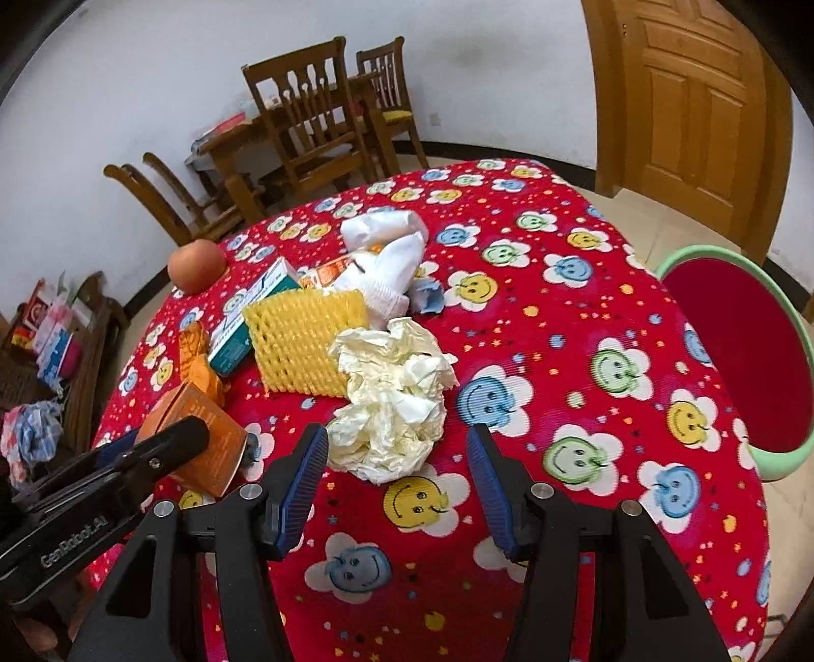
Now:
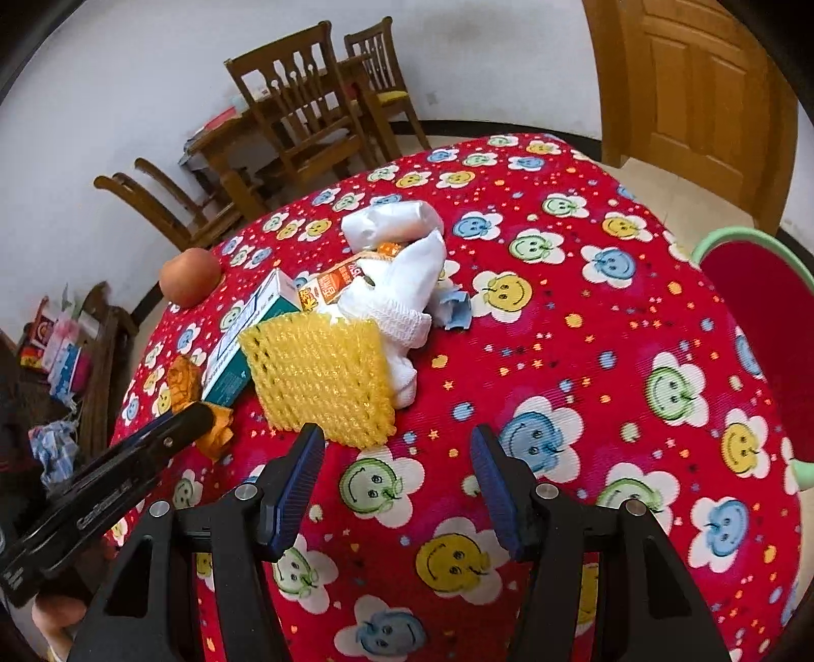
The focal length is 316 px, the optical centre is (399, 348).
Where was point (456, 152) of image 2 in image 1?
[447, 172]
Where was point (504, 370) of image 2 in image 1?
[468, 347]
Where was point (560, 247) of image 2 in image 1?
[526, 254]
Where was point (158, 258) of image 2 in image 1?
[156, 255]
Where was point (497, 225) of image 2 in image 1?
[475, 236]
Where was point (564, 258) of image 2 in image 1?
[528, 263]
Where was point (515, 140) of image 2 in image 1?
[502, 165]
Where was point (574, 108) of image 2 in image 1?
[571, 137]
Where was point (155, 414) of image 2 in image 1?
[154, 385]
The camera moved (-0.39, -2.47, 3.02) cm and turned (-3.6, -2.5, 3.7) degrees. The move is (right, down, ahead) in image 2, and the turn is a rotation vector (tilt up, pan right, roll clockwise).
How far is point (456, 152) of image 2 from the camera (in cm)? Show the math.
In image 1: (447, 172)
Lens distortion: too large to triangulate
Estimated depth ≈ 30.3 cm
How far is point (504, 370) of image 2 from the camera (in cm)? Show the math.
In image 1: (468, 347)
Lens distortion: small
Corrected for the turn = (468, 347) rotated by (3.6, 2.5, -3.7) degrees = (482, 322)
Parallax in y = 322 - 370 = -48 px
Pixels from centre = 322 - 348 = -26 px
Depth = (focal length * move down - pixels from centre * move ahead) / parallax = (316 * (-2.47) - (-26) * 3.02) / (-48) = (-780.52 - (-78.52)) / (-48) = -702 / (-48) = 14.6 cm
